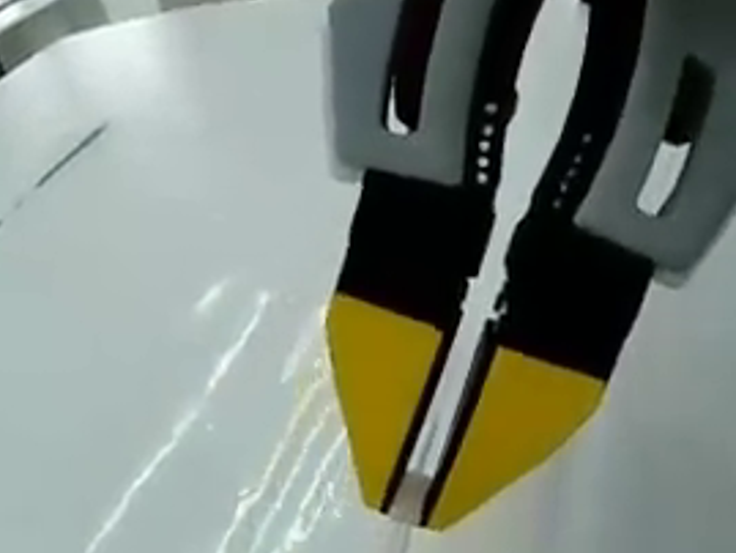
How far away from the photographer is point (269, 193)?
1.296 ft

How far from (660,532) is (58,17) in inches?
138.86

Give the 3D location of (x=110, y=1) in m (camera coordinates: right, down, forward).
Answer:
(-1.440, -1.627, 2.827)

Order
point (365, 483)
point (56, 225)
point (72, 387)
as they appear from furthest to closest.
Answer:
point (56, 225) > point (72, 387) > point (365, 483)

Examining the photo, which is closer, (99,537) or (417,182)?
(417,182)

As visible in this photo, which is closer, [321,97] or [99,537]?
[99,537]

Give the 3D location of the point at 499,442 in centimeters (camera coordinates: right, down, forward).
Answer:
(2.5, 3.1, 10.6)

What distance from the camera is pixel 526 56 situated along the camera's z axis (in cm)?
52.8

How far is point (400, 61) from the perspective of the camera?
0.312 ft

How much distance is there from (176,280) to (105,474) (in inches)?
5.29

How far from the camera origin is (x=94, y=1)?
109.00 inches

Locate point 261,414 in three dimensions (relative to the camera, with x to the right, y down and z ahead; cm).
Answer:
(-4.9, 6.2, 25.5)

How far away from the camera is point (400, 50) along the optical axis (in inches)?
3.70

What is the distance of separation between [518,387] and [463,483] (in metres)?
0.03

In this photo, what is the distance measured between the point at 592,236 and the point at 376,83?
4.5cm

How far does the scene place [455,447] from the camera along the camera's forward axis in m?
0.11

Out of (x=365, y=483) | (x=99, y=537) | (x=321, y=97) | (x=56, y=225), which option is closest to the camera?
(x=365, y=483)

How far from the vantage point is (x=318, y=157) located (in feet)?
1.39

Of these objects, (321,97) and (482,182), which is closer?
(482,182)

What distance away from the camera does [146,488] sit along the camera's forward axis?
0.760 feet

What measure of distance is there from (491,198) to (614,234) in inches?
0.87

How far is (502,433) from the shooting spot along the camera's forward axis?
0.345 ft

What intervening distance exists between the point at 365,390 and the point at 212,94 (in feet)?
1.74
